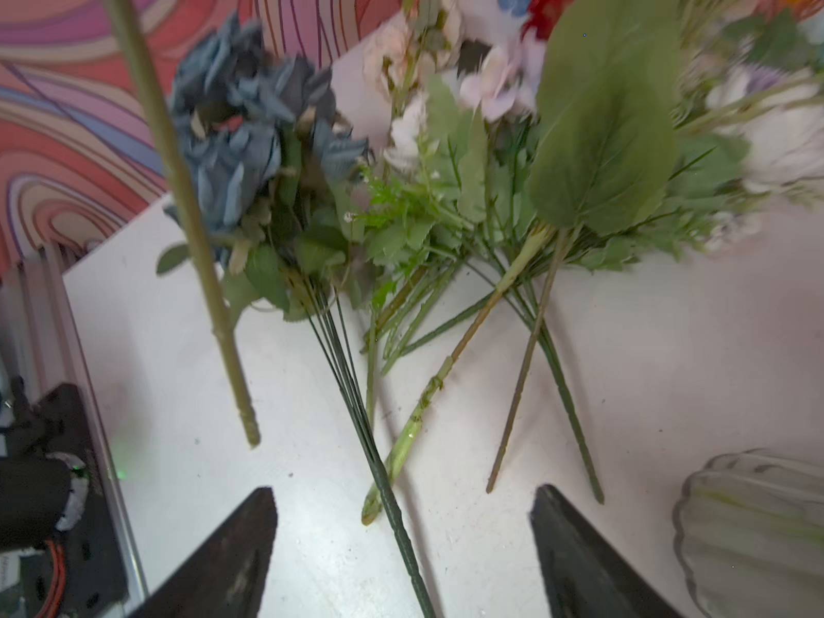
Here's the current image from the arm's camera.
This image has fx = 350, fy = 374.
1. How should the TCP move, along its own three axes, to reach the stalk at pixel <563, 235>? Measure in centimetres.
Measured from the fingertips in the gripper's own frame, the stalk at pixel <563, 235> lies 9.9 centimetres right, 3.0 centimetres up and 14.3 centimetres forward.
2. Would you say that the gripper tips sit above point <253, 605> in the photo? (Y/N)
Y.
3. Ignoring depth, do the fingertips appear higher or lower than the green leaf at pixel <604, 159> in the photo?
The fingertips are lower in the photo.
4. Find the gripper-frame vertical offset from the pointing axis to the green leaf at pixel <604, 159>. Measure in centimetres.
In the gripper's frame, the vertical correction needed to align with the green leaf at pixel <604, 159> is 7.0 centimetres up.
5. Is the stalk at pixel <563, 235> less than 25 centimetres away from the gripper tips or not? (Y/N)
Y
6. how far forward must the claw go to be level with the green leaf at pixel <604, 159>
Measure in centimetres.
The forward offset of the green leaf at pixel <604, 159> from the gripper's fingertips along the gripper's axis is 14.5 centimetres.
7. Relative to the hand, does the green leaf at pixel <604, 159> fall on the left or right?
With the gripper as reference, the green leaf at pixel <604, 159> sits to the right.
